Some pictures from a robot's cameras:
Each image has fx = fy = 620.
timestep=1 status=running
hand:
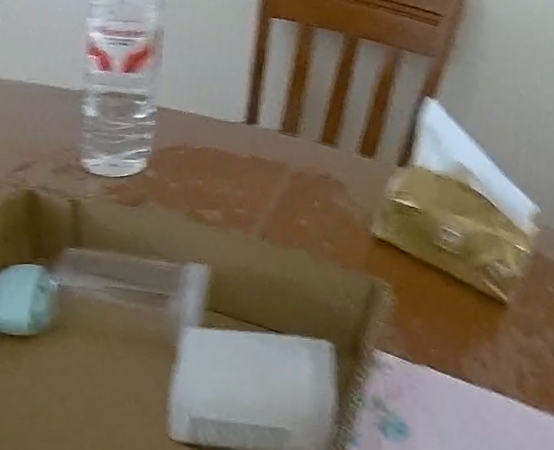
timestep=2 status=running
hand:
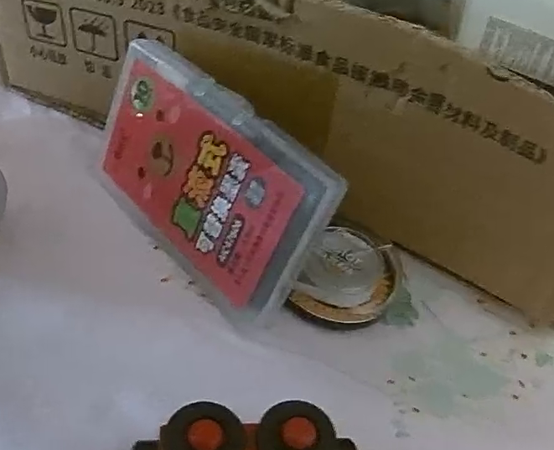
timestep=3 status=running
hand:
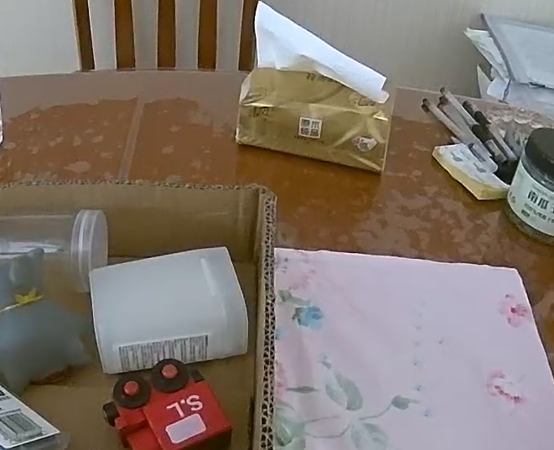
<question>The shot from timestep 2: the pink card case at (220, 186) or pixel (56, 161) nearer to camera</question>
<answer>pink card case at (220, 186)</answer>
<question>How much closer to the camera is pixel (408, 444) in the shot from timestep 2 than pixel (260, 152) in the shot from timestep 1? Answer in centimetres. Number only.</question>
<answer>47.7</answer>
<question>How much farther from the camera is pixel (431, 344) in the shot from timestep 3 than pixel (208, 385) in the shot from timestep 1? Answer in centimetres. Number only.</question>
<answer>10.0</answer>
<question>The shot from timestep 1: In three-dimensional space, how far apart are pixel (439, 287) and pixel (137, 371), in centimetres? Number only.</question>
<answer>27.0</answer>
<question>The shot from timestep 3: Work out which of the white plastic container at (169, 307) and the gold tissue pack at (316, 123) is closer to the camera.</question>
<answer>white plastic container</answer>
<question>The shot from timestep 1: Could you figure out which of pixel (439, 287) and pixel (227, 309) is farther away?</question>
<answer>pixel (439, 287)</answer>
